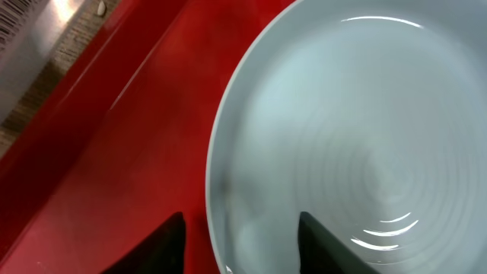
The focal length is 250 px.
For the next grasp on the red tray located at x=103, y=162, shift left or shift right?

Left.

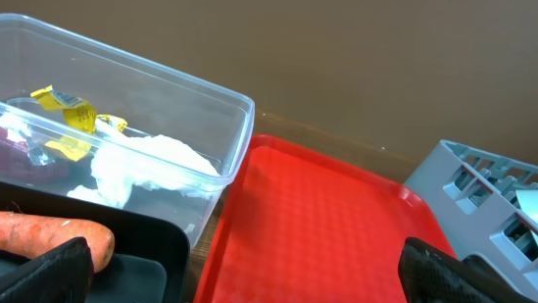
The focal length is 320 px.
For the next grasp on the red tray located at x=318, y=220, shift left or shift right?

Right.

